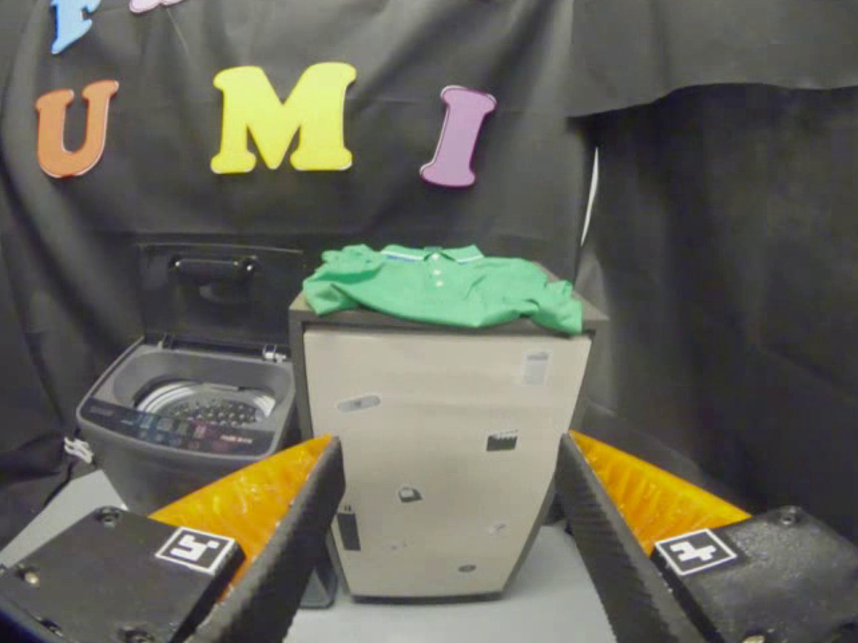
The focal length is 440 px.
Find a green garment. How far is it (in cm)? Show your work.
Location: (449, 286)
Edges: (309, 277), (572, 293)
Span in the image = sqrt((572 - 309)**2 + (293 - 277)**2) = 263 px
Physical span ~ 33.5 cm
Depth = focal length * physical span / span in the image = 440 * 33.5 / 263 = 56.0 cm
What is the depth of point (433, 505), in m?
0.600
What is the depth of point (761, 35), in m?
0.382
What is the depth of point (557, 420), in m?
0.561
